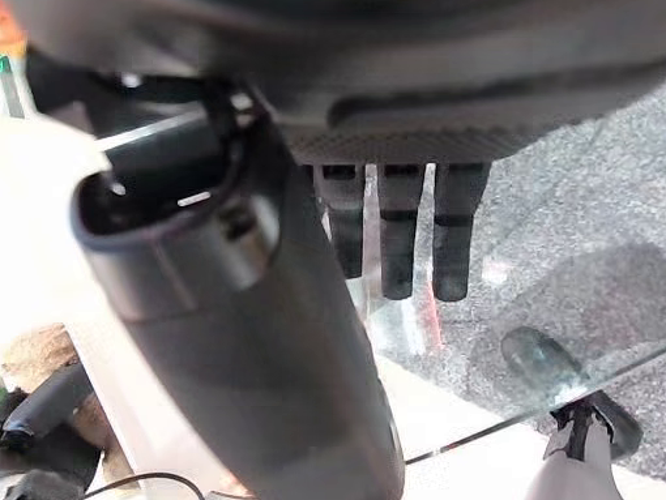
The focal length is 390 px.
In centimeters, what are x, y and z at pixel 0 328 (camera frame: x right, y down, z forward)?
(-34.7, 8.3, 43.5)

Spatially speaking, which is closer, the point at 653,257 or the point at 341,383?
the point at 341,383

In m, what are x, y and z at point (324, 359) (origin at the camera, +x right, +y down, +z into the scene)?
(-0.002, 0.022, 0.080)

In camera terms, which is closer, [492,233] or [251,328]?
[251,328]

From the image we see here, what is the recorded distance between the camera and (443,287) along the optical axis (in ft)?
0.506

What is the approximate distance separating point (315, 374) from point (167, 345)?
0.028 meters

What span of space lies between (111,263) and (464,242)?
0.379ft

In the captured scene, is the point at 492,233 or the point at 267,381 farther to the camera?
the point at 492,233

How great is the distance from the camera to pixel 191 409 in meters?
0.077

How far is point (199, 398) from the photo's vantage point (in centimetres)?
7.5

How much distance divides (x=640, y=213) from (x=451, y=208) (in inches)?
21.09

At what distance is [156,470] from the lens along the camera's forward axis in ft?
0.936

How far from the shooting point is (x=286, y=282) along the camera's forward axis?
71mm

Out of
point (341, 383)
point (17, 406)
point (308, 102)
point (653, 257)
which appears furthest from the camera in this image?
point (653, 257)

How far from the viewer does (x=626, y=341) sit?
0.503 m

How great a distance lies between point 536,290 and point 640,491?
323 mm

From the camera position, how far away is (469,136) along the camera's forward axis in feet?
0.225

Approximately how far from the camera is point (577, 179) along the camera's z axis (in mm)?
532

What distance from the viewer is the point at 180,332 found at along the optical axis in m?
0.067

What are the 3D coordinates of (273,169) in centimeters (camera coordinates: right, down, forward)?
(-1.0, -1.4, 6.8)

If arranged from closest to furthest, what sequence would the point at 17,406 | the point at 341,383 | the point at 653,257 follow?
the point at 341,383 < the point at 17,406 < the point at 653,257

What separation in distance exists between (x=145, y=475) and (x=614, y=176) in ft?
2.029

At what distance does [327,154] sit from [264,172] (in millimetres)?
16
